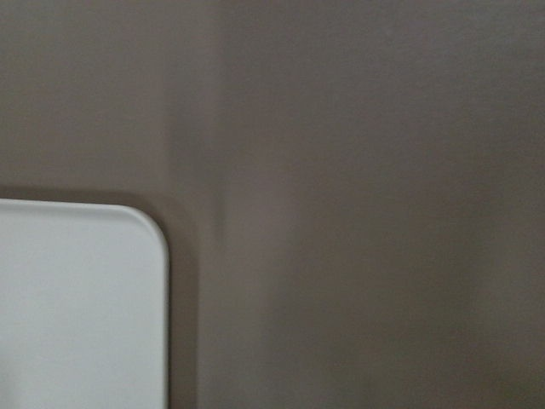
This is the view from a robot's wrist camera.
The depth of the spot at (306, 280) is 23 cm.
Out of the spot at (64, 383) and the spot at (418, 377), closest to the camera is the spot at (418, 377).
In camera coordinates, the spot at (370, 320) has a depth of 23 cm.
The spot at (510, 271) is at a depth of 20 cm.
The spot at (353, 148) lies at roughly 22 cm from the camera.
The spot at (496, 118) sits 20 cm from the camera.
